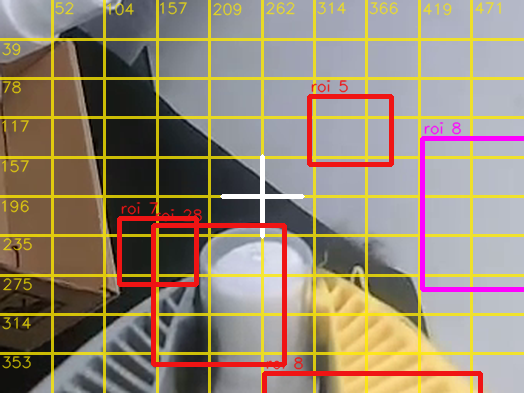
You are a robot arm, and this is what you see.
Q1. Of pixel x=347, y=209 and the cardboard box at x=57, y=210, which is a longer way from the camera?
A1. pixel x=347, y=209

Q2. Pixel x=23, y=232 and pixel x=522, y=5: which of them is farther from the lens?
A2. pixel x=522, y=5

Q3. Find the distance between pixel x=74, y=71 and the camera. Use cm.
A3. 35.4

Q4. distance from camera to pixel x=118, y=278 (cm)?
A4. 40.3

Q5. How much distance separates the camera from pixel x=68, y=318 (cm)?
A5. 28.8

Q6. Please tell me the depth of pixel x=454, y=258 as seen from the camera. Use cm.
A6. 76.0

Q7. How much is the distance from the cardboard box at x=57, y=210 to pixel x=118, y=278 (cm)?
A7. 9.6

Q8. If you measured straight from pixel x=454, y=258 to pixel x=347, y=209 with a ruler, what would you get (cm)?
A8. 15.0

